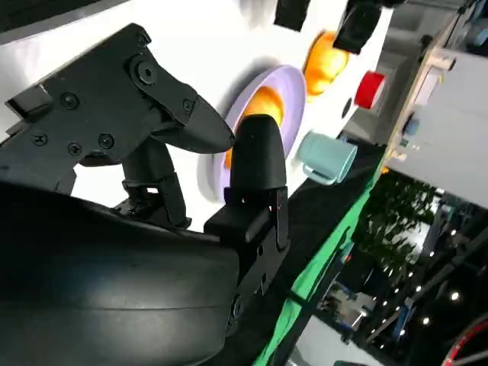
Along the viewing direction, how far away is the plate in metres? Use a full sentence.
The distance from the camera to the plate is 0.397 m.
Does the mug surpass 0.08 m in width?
Yes.
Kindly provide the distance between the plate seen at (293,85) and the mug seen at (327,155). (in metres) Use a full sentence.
The mug lies at a distance from the plate of about 0.209 m.
